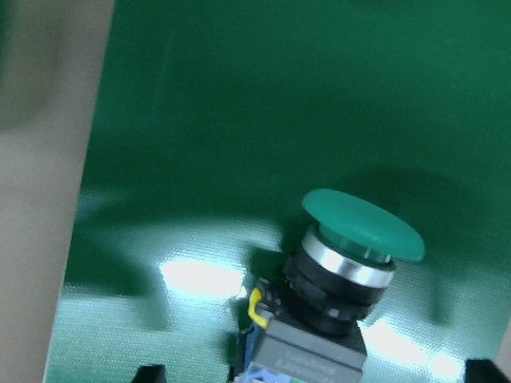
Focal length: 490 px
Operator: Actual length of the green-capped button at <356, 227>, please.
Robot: 1.5 inches
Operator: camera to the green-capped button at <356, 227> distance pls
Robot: 5.3 inches
